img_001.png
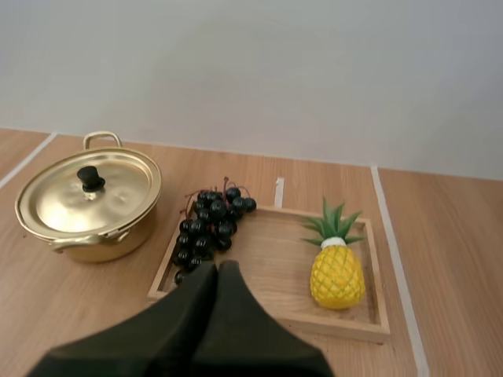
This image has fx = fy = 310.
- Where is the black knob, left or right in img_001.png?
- left
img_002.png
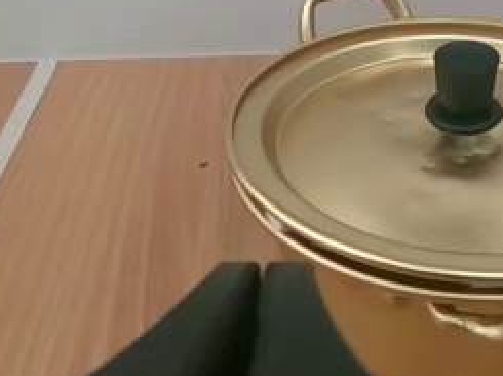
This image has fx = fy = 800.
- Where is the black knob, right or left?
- right
